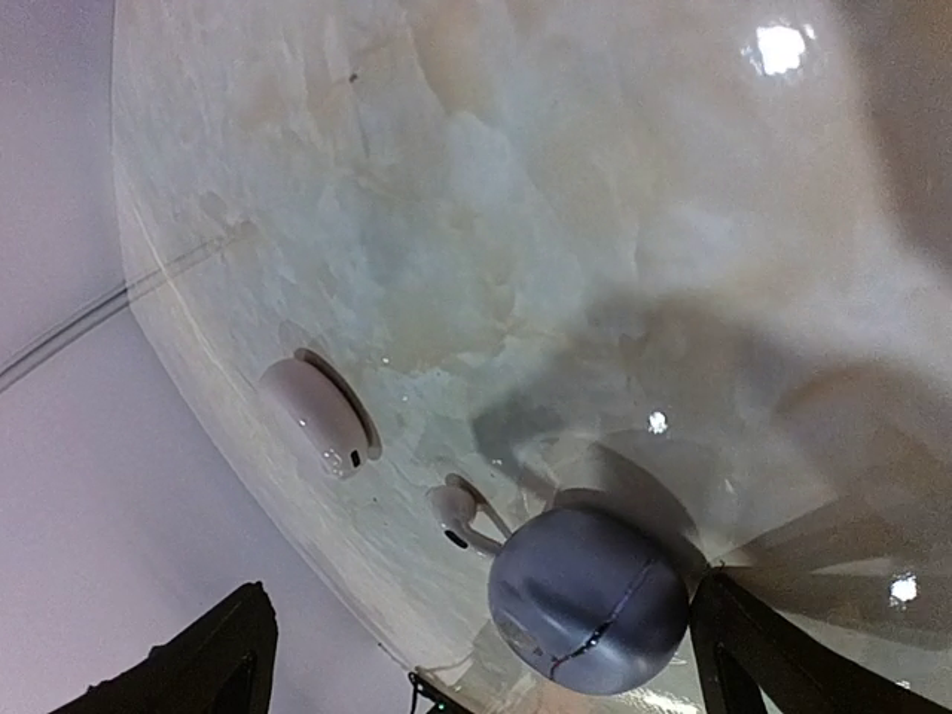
Query: What's the camera's distance to the white earbud seen at (454, 513)? (in millimetres)
Result: about 145 millimeters
Query: Distance from camera: which is greater, the white oval case seen at (316, 415) or the round blue case seen at (588, 600)?
Result: the white oval case
Query: Please estimate how far the white oval case seen at (316, 415) lies from the round blue case seen at (588, 600). (in millimetres)
Result: about 105 millimeters
Query: what length is the white oval case seen at (316, 415)
(in millimetres)
Result: about 46 millimeters
